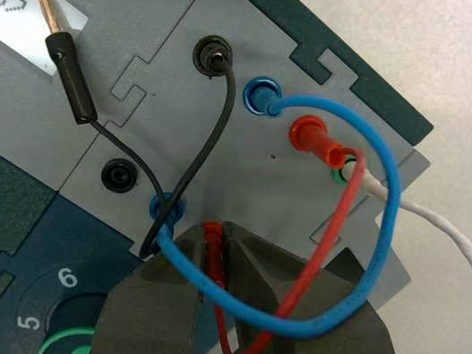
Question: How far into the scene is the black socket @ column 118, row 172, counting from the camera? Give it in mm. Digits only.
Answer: 148

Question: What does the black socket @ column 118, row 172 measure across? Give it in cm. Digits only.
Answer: 1.3

